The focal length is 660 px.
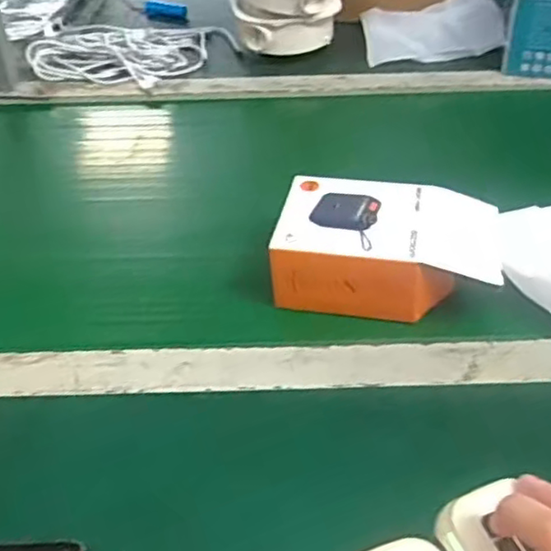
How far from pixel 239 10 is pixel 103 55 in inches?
7.55

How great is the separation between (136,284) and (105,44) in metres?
0.330

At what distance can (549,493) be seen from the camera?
28.4cm

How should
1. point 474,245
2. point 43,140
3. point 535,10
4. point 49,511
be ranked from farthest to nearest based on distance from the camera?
point 43,140 → point 535,10 → point 474,245 → point 49,511

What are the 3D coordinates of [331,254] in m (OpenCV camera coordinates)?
(0.041, -0.016, 0.484)

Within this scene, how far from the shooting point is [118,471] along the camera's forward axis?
1.449ft

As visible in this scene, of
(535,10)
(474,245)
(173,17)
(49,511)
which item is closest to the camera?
(49,511)

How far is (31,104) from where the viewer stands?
2.667 feet

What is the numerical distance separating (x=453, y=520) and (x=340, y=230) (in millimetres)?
249

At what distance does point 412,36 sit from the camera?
836 mm

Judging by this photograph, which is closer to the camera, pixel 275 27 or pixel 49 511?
pixel 49 511

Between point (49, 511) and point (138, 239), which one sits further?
point (138, 239)

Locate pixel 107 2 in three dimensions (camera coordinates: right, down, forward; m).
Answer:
(-0.273, -0.444, 1.046)

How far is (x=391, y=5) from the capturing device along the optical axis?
914 millimetres

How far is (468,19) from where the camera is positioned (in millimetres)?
794

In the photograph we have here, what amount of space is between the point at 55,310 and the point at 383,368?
0.490 meters

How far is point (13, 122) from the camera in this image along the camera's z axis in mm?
830

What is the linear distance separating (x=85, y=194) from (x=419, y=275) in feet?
1.660

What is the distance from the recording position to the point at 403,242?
0.484 meters

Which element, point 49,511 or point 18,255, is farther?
point 18,255

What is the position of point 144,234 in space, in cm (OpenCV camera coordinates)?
(-16.5, -5.2, 83.8)

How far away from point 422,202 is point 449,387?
0.486 ft

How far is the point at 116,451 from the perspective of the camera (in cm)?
44.7
